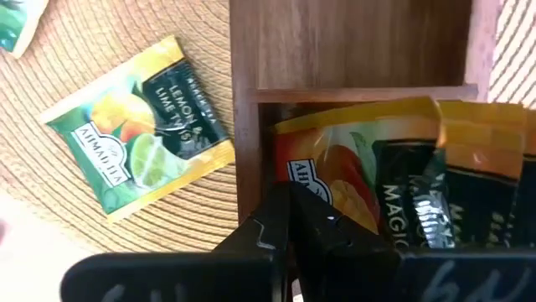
Input: What's the range from the camera to the orange-and-black sachet at (322, 168) in cm? Roughly is fine. Number only.
Output: 10
Input: What depth does the camera see the green-and-yellow sachet at (137, 126) at in cm? Roughly is fine. Number only.
Output: 13
Input: would the green-and-yellow sachet at (137, 126) be more than 5 cm across
(yes/no)
Output: yes
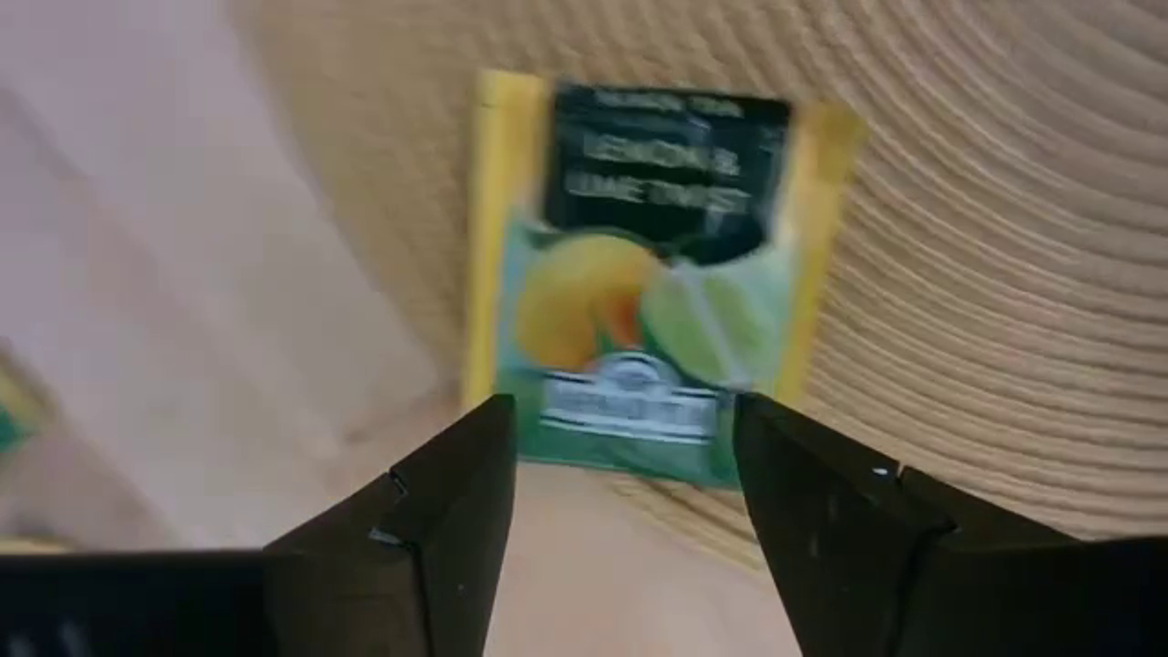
Input: What's the range from the camera to the glossy green-yellow sachet in cm? Roughly is fine. Number only.
Output: 11
Input: would the glossy green-yellow sachet be more than 5 cm across
(yes/no)
Output: yes
